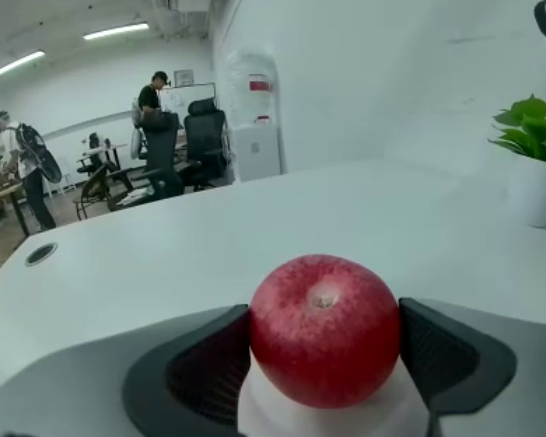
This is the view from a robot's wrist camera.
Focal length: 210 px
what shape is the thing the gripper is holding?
round, like a ball
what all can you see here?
a red fruit held between dark gripper jaws, a white table, a potted plant, office chairs, a water dispenser and a couple of people in the background.
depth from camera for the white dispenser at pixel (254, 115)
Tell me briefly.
Looks like 1275 mm.
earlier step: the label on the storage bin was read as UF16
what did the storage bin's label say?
UF16
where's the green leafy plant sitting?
it's in a white pot over on the right side.
